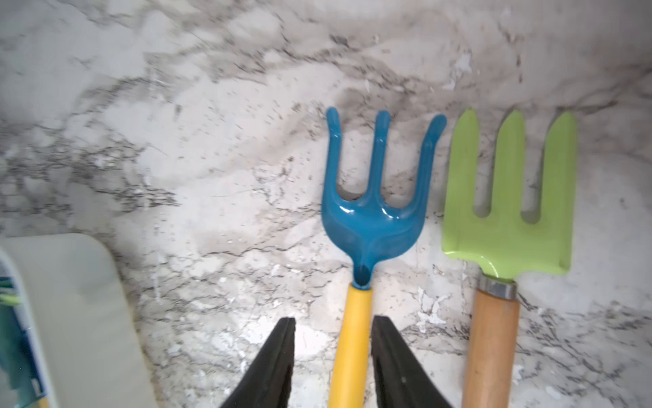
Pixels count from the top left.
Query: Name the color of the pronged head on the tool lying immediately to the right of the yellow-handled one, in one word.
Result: Green
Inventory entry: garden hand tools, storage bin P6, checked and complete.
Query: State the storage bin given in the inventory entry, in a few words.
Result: Bin P6
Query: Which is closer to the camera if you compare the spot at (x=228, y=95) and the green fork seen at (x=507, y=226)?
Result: the green fork seen at (x=507, y=226)
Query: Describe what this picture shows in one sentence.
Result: Two three-pronged hand tools, one blue with a yellow handle and one green with a wooden handle, lie on a marbled surface beside a white container, with dark gripper fingers at the bottom edge.
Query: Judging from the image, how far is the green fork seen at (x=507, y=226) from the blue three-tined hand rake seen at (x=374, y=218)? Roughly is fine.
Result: 79 millimeters
